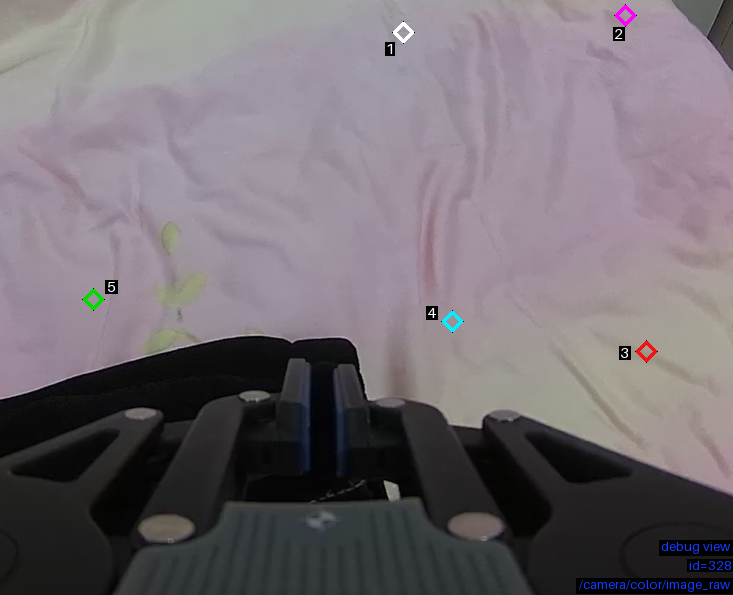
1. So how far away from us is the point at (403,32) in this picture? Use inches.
15.3
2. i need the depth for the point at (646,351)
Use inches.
11.5
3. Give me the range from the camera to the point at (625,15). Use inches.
17.9
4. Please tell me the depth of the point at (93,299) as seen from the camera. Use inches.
10.9
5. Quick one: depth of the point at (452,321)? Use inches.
11.6
